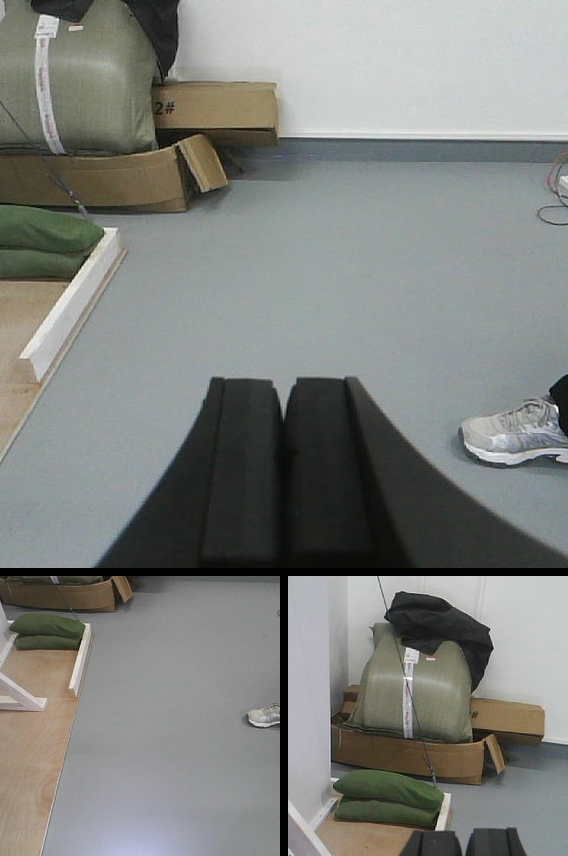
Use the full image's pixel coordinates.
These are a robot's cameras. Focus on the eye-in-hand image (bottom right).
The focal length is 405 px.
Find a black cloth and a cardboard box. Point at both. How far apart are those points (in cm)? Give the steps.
Black cloth: at (444, 621), depth ~ 211.4 cm
Cardboard box: at (400, 751), depth ~ 212.2 cm
Difference in the image plane ~ 71.5 cm
Depth difference = 212.2 - 211.4 = 0.8 cm
Distance = sqrt(difference in the image plane**2 + depth difference**2) = sqrt(71.5**2 + 0.8**2) = 71.5 cm
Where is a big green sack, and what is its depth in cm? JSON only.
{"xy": [412, 683], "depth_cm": 204.1}
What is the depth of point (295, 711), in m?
1.388
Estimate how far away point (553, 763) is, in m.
2.626
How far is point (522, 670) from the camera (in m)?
2.490
